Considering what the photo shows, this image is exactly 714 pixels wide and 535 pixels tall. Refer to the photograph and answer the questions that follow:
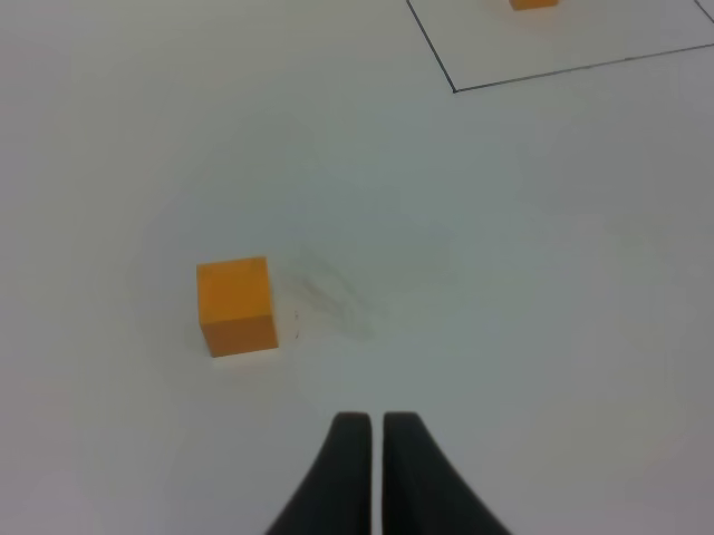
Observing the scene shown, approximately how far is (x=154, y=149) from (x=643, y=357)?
352 mm

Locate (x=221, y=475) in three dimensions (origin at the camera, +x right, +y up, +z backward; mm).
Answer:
(-75, -108, -360)

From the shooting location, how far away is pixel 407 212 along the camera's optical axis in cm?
45.7

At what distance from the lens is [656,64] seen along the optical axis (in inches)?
21.30

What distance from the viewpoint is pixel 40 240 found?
1.445 ft

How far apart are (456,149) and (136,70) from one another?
25.5 cm

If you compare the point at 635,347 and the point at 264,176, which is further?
the point at 264,176

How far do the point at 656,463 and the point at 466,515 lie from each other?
0.325 metres

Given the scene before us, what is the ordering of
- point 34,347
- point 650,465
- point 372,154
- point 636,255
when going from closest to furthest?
1. point 650,465
2. point 34,347
3. point 636,255
4. point 372,154

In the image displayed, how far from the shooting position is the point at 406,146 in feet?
1.607

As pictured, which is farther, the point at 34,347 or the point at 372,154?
the point at 372,154

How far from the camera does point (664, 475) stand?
36.3 centimetres

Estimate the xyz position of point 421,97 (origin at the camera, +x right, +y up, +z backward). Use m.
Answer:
(0.044, 0.133, -0.518)

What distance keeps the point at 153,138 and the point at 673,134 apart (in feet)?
1.241

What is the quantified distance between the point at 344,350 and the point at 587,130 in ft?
0.828

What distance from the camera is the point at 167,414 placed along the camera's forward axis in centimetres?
37.8

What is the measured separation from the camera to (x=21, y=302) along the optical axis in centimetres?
41.5

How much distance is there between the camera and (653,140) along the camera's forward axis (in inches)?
19.54

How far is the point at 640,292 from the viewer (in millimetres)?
425

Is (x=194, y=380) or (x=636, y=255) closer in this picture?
(x=194, y=380)

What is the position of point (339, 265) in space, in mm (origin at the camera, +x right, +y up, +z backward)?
(-15, 4, -433)

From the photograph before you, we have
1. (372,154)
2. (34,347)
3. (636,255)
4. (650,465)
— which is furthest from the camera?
(372,154)
